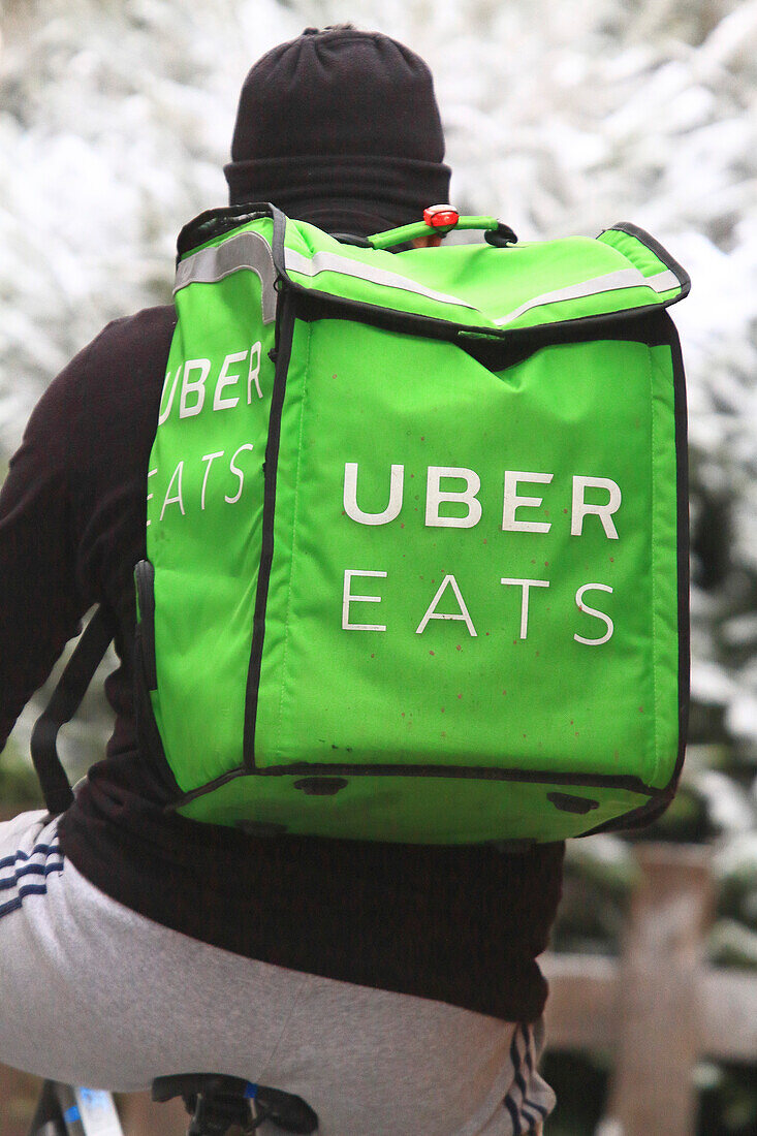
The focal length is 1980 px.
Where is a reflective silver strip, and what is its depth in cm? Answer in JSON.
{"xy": [365, 274], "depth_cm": 170.3}
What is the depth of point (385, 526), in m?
1.667
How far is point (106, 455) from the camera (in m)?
1.876
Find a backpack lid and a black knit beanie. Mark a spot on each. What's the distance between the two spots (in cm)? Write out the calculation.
Backpack lid: at (451, 274), depth ≈ 180.2 cm
Black knit beanie: at (340, 133), depth ≈ 196.1 cm
Difference in the image plane ≈ 19.4 cm
Depth difference = 196.1 − 180.2 = 15.9 cm
Total distance = √(difference in the image plane² + depth difference²) = √(19.4² + 15.9²) = 25.1 cm
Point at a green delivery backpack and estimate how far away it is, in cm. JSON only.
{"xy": [418, 533], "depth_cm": 166.2}
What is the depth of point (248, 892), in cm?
181.1
